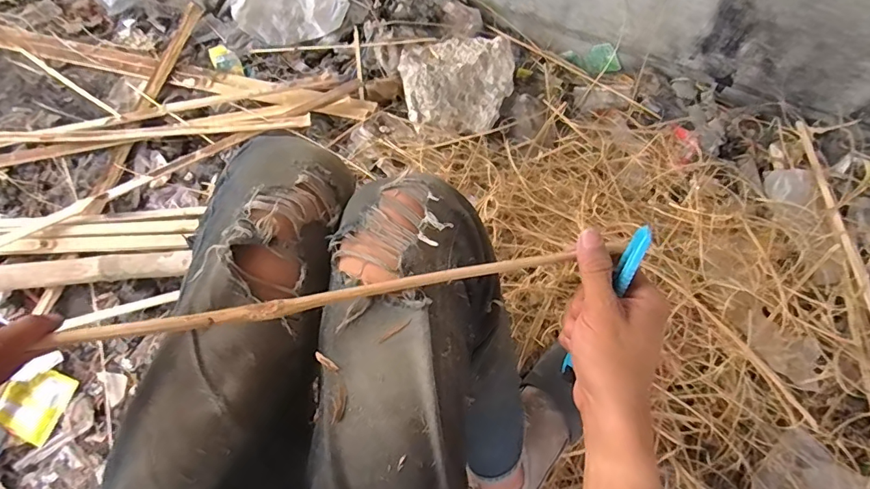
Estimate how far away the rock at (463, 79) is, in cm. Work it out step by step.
Opposite edges: (397, 67), (515, 67)
Physical size ≈ 23.1 cm
Size in the image = 515 − 397 = 118 px
Focal length ≈ 480 px
Distance from the camera = focal length × physical size ÷ size in the image = 480 × 23.1 ÷ 118 = 94.0 cm
